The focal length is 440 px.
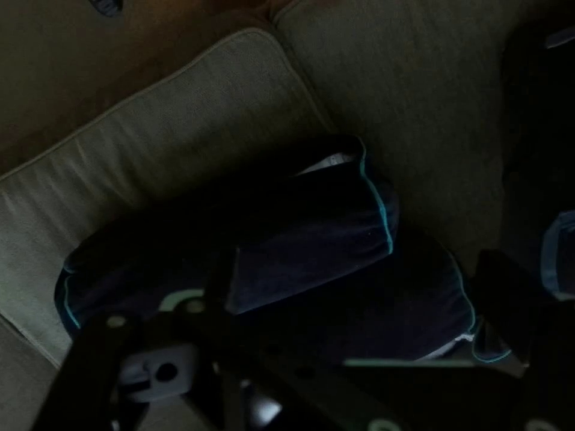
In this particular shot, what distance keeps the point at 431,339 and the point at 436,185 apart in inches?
8.57

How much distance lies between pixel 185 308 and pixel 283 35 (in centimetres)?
52.1

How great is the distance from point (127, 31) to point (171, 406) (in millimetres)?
745

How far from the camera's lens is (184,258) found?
511 mm

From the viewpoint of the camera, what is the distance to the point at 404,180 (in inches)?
25.26

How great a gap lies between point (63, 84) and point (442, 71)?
2.573 ft

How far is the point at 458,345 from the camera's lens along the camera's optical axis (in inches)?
24.45

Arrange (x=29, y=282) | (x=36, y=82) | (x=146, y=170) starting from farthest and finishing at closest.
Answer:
1. (x=36, y=82)
2. (x=29, y=282)
3. (x=146, y=170)

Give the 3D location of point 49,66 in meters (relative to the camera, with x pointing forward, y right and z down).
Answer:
(0.932, -0.512, -0.320)

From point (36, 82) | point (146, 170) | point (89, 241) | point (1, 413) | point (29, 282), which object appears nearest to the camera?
point (89, 241)

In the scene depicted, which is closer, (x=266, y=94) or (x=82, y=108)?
(x=266, y=94)

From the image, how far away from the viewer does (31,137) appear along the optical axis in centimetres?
63.5

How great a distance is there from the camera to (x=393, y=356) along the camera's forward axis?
1.918 feet

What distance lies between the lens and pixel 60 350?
68.7 centimetres

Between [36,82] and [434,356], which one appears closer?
[434,356]

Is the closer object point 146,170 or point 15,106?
point 146,170

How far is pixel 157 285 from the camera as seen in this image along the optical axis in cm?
50.8

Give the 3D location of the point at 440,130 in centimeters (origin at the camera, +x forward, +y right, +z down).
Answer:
(61.7, 21.0, -11.7)

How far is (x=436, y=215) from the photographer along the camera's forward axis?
66.5 centimetres

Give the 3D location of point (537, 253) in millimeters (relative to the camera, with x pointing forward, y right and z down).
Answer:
(434, 240, 37)

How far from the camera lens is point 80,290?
0.505 metres

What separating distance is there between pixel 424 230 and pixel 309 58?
305 millimetres

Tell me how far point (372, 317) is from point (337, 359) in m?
0.072
